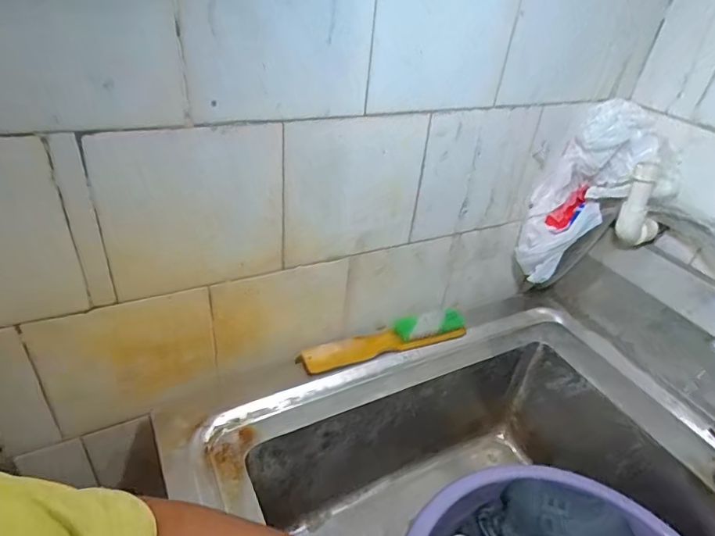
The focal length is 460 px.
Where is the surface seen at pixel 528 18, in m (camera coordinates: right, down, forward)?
(0.164, -0.240, 0.443)

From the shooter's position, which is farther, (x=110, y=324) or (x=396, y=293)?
(x=396, y=293)

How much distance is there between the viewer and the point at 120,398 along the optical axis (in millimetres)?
468

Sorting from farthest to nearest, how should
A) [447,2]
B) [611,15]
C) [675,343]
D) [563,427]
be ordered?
[563,427] → [675,343] → [611,15] → [447,2]

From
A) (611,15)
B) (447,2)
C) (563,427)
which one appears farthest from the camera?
(563,427)

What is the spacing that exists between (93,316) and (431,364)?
14.14 inches

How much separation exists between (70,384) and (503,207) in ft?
1.68

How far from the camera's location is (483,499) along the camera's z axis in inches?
20.10

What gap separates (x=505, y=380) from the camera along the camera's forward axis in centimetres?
63.4

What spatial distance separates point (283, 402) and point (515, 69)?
0.42 meters

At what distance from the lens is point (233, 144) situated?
15.25 inches

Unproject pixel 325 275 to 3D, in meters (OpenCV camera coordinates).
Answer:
(-0.036, 0.008, 0.504)

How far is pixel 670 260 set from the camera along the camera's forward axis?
0.56 metres

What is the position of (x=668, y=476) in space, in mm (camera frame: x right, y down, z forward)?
(331, 222, 491)

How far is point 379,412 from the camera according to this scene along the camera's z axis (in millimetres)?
528

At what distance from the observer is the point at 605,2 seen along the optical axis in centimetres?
47.9

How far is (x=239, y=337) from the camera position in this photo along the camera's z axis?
488 millimetres

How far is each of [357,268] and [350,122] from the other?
16.7 centimetres

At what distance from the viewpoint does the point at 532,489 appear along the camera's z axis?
49.6 centimetres

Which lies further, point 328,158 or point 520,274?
point 520,274

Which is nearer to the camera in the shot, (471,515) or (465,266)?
(471,515)

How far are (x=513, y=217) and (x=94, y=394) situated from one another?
519 mm

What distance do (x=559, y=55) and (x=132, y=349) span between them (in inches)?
20.94
